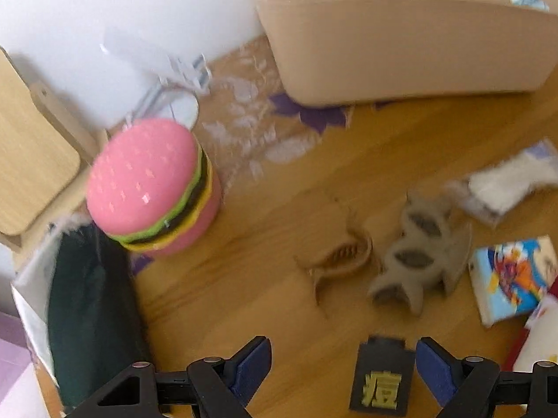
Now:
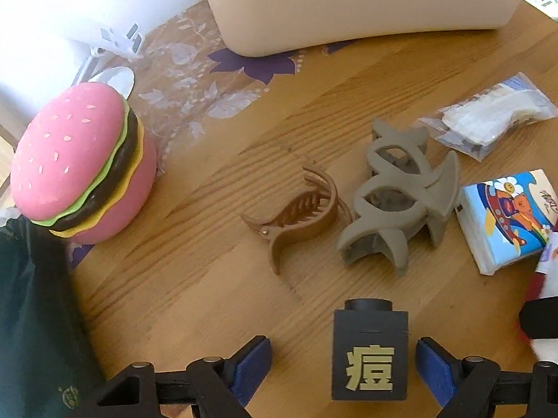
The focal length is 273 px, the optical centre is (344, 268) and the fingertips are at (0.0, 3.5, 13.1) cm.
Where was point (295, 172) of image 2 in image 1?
[339, 221]
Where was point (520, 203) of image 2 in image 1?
[523, 268]
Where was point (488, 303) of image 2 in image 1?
[484, 348]
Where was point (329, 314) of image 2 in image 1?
[354, 340]
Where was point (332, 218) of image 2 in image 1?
[366, 266]
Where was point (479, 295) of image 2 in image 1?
[478, 341]
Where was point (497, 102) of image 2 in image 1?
[518, 171]
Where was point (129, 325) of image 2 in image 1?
[185, 331]
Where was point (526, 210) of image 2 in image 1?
[527, 274]
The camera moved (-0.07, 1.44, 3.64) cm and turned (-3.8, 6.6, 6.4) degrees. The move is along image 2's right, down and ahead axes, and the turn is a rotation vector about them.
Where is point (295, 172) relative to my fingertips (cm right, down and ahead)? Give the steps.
In image 1: (339, 221)
Lens distortion: too large to triangulate
Estimated depth ≈ 15.1 cm
Right of the camera ≈ -2.9 cm
Down from the camera ≈ -5.7 cm
Offset = (right, down, depth) − fingertips = (-2.9, -5.7, 15.1) − (0.0, 3.5, 13.1) = (-2.9, -9.2, 2.0) cm
Would the fingertips close on that exact spot? no
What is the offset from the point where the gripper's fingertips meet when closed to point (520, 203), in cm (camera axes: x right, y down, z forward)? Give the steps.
In image 1: (523, 268)
Lens distortion: significant, but it mostly cancels in the depth
Without the rotation = (523, 268) rotated by (3.8, -6.6, -6.4) degrees = (480, 233)
Disparity in x = 480 − 520 = -40 px
Pixels from centre = 480 − 344 = 136 px
Depth = (focal length × move right − pixels from centre × move ahead) / disparity = (273 × (-0.07) − 136 × 3.64) / (-40) = (-19.11 − 495.04) / (-40) = -514.15 / (-40) = 12.9 cm
Right of the camera ≈ 10.1 cm
Down from the camera ≈ -3.7 cm
Offset = (right, down, depth) − fingertips = (10.1, -3.7, 12.9) − (0.0, 3.5, 13.1) = (10.1, -7.2, -0.2) cm
Would the fingertips close on that exact spot? no
